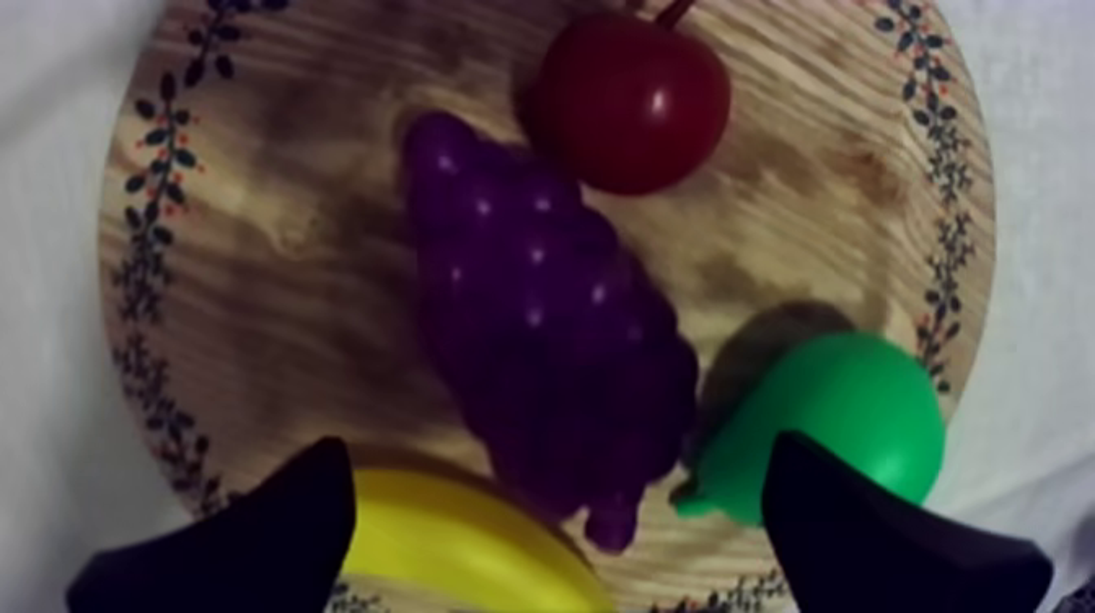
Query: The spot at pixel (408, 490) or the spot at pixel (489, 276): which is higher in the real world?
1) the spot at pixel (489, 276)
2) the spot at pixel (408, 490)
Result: 1
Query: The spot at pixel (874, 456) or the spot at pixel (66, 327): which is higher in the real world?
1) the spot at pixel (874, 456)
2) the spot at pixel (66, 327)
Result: 1
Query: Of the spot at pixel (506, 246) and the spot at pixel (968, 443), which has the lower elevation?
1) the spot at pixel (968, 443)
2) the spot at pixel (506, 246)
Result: 1
